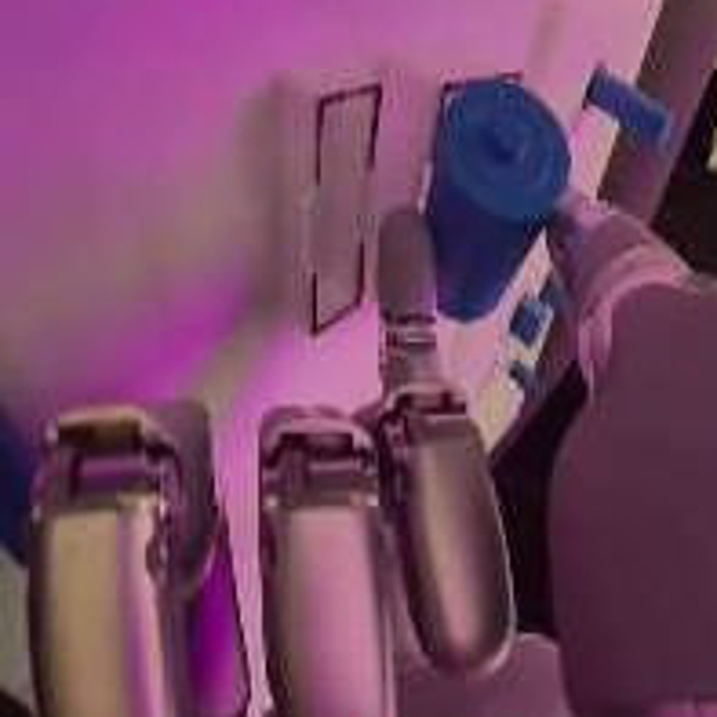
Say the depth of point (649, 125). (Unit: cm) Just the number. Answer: 18.5
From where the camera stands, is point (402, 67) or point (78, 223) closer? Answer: point (78, 223)
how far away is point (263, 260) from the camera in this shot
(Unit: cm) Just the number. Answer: 12.8
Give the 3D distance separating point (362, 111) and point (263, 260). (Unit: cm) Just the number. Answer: 4.0
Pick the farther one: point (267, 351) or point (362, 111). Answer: point (267, 351)
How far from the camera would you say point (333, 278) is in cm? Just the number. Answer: 13.4
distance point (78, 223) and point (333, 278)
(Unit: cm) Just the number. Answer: 6.6
